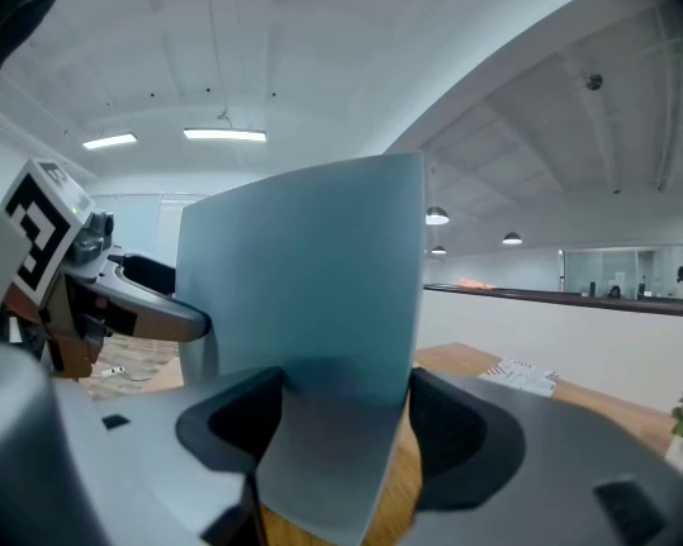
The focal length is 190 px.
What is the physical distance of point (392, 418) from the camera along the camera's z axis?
75 mm

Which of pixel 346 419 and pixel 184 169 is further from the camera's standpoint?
pixel 184 169

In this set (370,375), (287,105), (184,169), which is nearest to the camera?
(370,375)

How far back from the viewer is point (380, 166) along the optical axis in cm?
8.1

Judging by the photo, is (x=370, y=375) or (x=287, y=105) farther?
(x=287, y=105)

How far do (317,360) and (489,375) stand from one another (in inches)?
19.86

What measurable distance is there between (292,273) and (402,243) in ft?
0.182

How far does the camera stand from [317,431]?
89 millimetres

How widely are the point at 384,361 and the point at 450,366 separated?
22.63 inches

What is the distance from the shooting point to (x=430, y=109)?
0.968 metres

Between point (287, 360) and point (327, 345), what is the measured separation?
27 millimetres

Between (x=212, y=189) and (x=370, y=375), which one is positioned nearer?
(x=370, y=375)

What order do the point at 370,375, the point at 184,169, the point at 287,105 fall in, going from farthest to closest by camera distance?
the point at 184,169
the point at 287,105
the point at 370,375

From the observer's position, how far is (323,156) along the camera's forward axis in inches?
134.28

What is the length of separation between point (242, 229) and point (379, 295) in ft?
0.295

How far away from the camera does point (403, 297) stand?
0.076 metres

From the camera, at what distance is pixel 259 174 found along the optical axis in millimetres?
3255

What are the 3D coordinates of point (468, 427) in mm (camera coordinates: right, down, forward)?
(39, 47, 42)

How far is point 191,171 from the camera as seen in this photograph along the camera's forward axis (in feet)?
9.236

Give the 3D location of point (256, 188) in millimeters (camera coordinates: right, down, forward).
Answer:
(-52, -52, 106)

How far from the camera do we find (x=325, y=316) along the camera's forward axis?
8.9 centimetres

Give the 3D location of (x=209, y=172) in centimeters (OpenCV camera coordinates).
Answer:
(-247.8, -188.3, 293.6)
